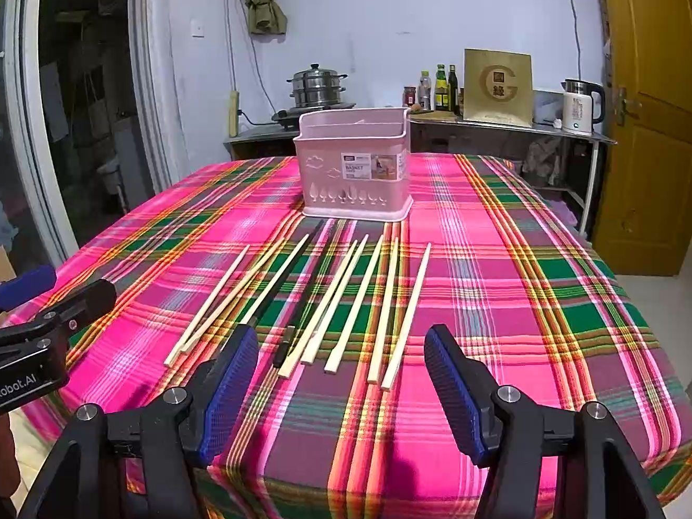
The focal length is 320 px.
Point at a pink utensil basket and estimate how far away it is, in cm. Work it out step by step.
Position in the image: (351, 152)
Edge pixels: (299, 167), (407, 163)
Apparent size = √((407 - 299)² + (167 - 163)²) = 108 px
Real size ≈ 14.2 cm
Distance from the camera = focal length · real size / apparent size = 320 · 14.2 / 108 = 42.1 cm
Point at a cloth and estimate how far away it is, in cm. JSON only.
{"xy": [328, 461], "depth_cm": 15.0}
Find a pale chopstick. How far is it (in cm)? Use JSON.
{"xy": [394, 362], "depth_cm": 20.8}
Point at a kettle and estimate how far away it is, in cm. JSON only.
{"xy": [578, 104], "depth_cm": 94.5}
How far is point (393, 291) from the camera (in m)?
0.280
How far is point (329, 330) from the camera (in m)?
0.245
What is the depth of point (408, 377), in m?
0.197
